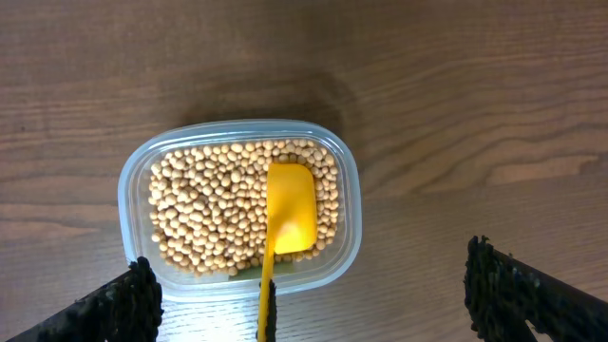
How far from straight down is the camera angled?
About 9 degrees.
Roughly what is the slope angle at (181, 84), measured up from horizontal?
About 0 degrees.
